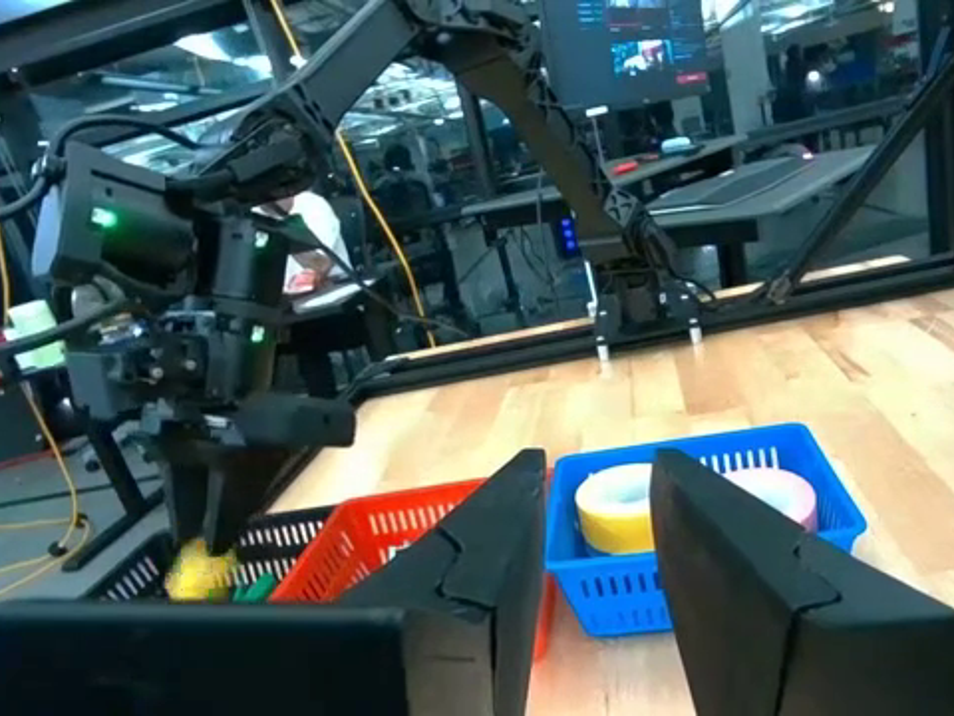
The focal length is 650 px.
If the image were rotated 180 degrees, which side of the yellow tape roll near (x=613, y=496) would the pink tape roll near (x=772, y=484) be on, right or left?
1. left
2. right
1. left
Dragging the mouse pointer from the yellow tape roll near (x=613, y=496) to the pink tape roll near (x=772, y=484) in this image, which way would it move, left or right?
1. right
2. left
1. right
